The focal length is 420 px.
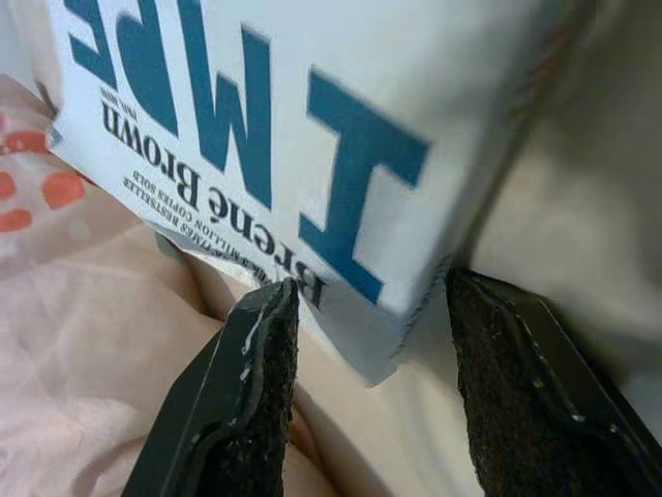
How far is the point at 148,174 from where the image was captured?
0.489 feet

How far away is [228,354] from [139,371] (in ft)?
0.462

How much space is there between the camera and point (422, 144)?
0.071 metres

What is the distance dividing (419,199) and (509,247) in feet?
0.068

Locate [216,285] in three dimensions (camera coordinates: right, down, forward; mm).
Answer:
(-65, 20, 234)

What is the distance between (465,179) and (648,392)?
51 mm

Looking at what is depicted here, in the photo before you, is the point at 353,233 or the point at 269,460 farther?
the point at 353,233

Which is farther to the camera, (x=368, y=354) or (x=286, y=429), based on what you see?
(x=368, y=354)

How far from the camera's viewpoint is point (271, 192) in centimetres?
10.7

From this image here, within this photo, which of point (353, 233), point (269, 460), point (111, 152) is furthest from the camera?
point (111, 152)

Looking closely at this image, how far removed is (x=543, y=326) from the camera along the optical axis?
0.071 meters

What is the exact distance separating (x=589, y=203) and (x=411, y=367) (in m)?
0.068

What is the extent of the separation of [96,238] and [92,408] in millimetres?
110

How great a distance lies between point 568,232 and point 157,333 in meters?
0.188

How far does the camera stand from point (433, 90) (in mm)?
65

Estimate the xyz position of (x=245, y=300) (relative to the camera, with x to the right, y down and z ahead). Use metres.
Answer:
(-0.018, 0.011, 0.087)

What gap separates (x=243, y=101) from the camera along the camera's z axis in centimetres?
9.7

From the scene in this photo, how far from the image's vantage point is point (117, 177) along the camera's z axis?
0.167 meters

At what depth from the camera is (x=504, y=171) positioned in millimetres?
76

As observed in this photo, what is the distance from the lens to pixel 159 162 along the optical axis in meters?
0.140

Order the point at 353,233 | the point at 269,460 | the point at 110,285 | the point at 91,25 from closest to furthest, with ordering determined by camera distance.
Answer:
the point at 269,460 → the point at 353,233 → the point at 91,25 → the point at 110,285

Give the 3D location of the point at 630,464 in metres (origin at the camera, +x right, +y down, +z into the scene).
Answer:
(0.039, 0.029, 0.056)

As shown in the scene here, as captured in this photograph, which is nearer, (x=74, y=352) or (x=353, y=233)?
(x=353, y=233)
